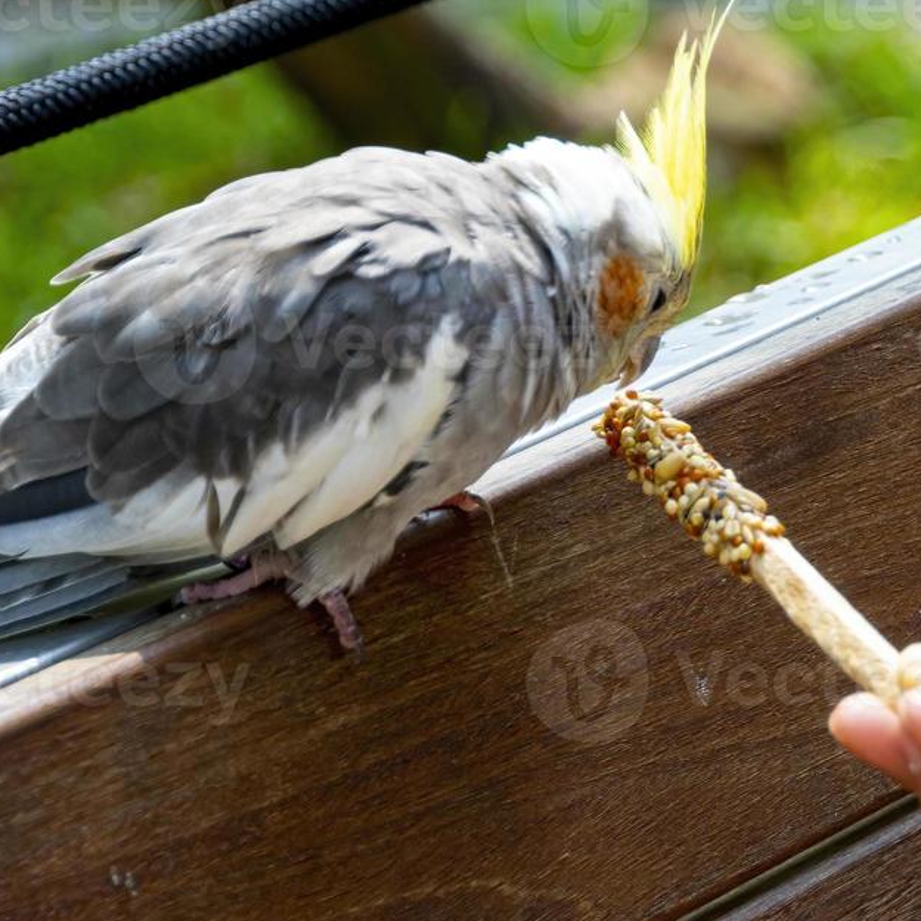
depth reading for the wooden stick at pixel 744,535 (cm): 51.0
